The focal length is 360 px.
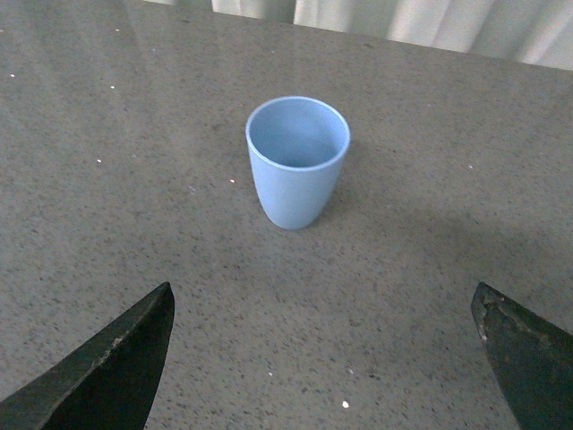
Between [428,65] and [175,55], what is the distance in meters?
0.370

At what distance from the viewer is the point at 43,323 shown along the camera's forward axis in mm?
285

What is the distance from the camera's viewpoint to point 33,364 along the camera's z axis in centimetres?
26.8

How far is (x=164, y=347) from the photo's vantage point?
92mm

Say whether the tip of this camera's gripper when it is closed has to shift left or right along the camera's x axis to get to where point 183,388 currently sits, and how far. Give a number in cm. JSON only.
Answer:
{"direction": "left", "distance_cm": 8.5}

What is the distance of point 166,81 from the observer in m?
0.473

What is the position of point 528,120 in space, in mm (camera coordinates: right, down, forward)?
(315, -130, 460)

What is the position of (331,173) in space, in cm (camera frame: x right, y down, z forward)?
(3.5, -3.6, 27.2)

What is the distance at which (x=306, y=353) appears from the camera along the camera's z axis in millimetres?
280

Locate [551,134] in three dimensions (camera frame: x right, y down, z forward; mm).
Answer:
(335, -108, 445)

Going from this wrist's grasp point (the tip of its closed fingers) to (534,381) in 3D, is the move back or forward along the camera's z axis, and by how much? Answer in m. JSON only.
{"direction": "back", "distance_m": 0.024}

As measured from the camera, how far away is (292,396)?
26.3 cm

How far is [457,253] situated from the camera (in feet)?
1.115

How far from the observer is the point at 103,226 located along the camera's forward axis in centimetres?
33.9

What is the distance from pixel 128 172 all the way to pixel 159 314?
32.9 cm

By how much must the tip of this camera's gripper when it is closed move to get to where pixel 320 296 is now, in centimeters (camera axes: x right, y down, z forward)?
(2.1, 4.4, 20.7)

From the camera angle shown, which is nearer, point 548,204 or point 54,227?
point 54,227

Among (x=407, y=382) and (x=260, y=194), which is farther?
(x=260, y=194)

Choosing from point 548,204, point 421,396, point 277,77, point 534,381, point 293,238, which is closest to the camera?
point 534,381

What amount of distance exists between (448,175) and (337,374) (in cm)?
25.3

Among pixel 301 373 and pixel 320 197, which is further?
pixel 320 197

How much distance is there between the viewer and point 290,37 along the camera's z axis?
55.3 centimetres

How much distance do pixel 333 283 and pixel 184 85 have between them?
33.0 centimetres

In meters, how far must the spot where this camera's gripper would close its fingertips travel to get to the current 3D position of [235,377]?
0.199

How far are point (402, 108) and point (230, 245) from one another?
0.293m

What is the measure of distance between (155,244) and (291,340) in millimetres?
152

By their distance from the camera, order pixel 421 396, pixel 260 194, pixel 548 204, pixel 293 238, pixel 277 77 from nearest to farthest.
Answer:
pixel 421 396 → pixel 260 194 → pixel 293 238 → pixel 548 204 → pixel 277 77
